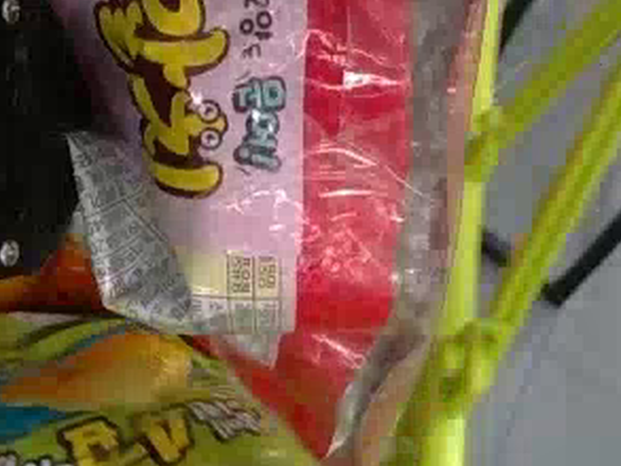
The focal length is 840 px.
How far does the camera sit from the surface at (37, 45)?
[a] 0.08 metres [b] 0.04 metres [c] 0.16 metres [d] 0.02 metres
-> [c]
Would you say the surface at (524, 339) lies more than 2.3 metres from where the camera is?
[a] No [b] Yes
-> [a]
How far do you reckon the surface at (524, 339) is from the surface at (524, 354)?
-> 0.03 metres
